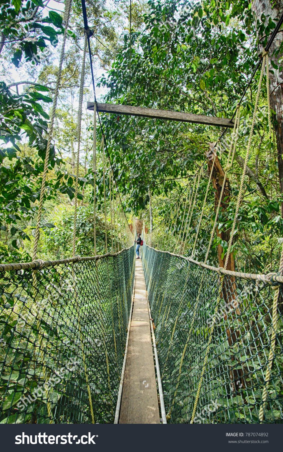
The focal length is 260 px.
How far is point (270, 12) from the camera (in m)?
2.64
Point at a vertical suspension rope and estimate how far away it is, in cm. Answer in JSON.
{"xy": [79, 139], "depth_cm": 201.6}
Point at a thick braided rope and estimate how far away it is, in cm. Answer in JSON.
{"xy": [228, 246], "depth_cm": 186.2}
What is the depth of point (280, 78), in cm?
255.6
